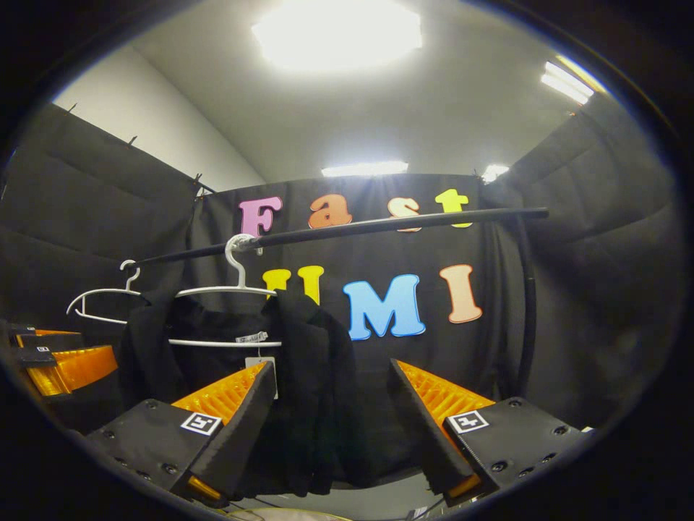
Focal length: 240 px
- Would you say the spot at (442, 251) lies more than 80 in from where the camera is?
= no
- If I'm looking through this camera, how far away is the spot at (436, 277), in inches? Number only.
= 39.1
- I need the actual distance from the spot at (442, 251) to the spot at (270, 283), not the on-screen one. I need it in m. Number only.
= 0.846
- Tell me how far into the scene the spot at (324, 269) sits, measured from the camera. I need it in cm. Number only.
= 108.6
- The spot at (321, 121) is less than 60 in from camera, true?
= no
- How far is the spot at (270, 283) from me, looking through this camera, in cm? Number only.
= 107.8
